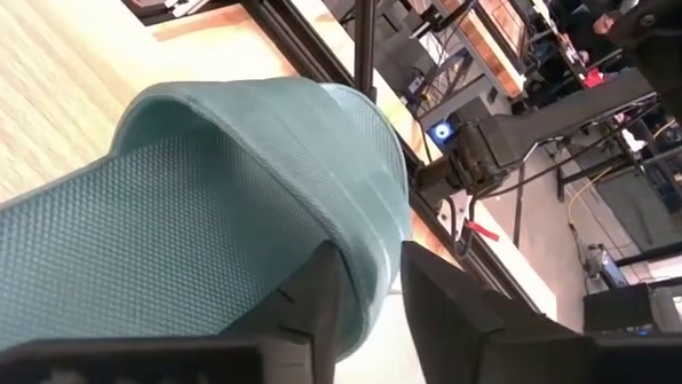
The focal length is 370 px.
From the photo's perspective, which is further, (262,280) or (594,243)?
(594,243)

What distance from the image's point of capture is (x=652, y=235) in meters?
4.224

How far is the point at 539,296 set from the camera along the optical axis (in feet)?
2.306

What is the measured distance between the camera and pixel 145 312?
0.384 ft

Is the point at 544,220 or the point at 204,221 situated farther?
the point at 544,220

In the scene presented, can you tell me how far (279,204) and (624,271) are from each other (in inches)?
207.12

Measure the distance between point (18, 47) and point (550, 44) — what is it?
4595 mm

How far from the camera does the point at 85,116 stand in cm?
15.0

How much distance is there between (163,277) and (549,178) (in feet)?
16.407

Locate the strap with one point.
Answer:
(266,114)

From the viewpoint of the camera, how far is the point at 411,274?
9.1cm

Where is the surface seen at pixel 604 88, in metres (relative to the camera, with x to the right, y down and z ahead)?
(0.306, -0.119, 0.426)

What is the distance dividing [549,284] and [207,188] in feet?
11.647

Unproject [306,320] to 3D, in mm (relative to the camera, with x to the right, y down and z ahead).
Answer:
(-6, 22, 64)

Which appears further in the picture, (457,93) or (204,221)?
(457,93)

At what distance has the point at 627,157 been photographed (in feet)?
13.683

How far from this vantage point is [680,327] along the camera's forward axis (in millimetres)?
3026

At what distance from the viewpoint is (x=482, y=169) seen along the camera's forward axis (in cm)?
45.3
